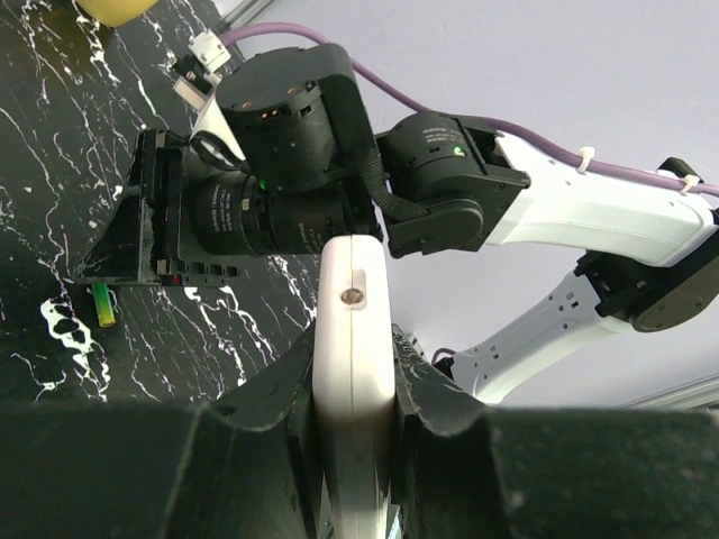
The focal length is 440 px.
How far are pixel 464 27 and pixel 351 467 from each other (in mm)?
846

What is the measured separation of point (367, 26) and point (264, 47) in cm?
21.9

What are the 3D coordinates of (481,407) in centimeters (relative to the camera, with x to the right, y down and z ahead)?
(2.2, 2.4, 7.9)

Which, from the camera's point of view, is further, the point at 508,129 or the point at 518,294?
the point at 518,294

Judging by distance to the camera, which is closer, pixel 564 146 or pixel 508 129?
pixel 508 129

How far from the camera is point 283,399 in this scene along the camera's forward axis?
0.267ft

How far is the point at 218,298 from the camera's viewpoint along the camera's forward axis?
1.460 feet

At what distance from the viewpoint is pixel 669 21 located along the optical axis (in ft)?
2.226

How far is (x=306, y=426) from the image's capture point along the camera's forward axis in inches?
3.10

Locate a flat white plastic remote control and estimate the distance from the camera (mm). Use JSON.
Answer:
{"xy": [354, 281], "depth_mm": 102}

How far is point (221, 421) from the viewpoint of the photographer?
0.135 ft

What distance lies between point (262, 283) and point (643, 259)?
0.387 metres

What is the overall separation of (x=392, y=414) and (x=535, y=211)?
22.8 centimetres

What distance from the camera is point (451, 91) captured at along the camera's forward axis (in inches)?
31.20

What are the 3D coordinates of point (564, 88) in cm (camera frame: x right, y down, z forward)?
(34.6, -31.6, 73.9)

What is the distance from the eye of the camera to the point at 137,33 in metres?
0.546

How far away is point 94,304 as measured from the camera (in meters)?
0.322

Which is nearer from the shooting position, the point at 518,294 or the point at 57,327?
the point at 57,327
